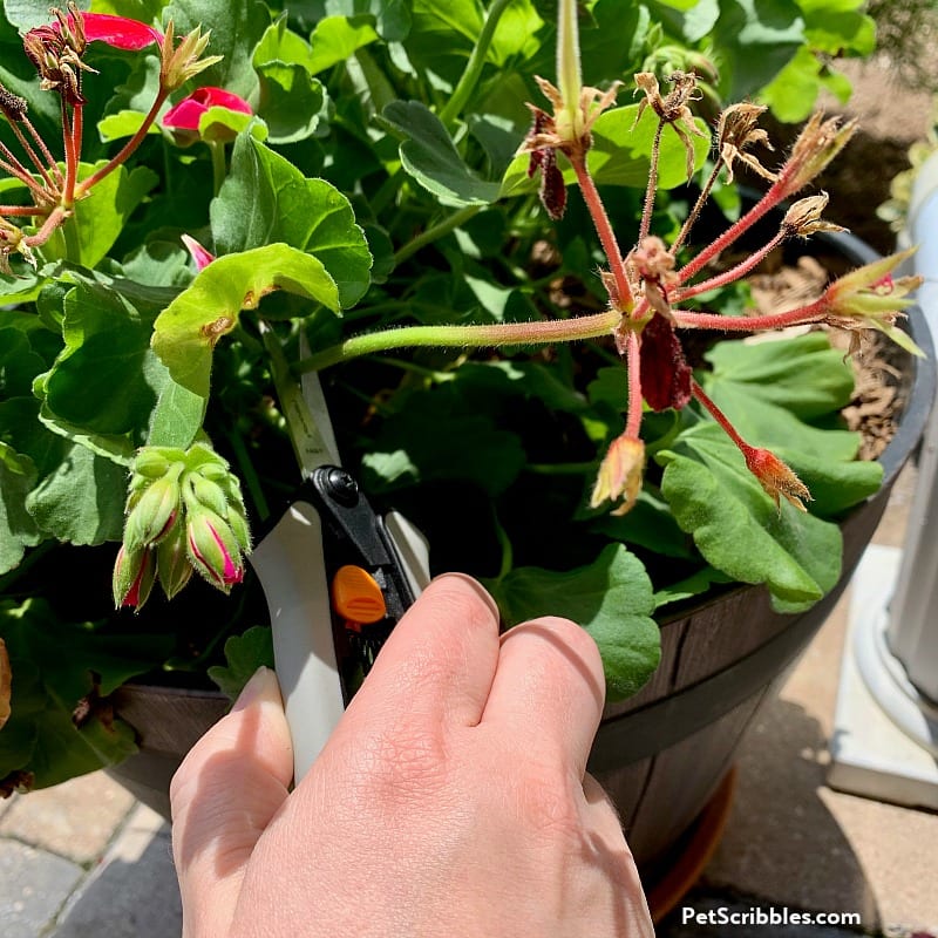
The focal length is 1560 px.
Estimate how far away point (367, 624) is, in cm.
43.8
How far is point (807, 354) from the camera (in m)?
0.567
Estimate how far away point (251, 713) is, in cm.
42.7
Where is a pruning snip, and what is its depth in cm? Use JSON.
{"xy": [328, 572], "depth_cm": 44.2}
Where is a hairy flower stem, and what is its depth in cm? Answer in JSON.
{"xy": [464, 338], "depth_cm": 40.9}
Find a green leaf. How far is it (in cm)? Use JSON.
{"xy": [221, 317], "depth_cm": 40.9}
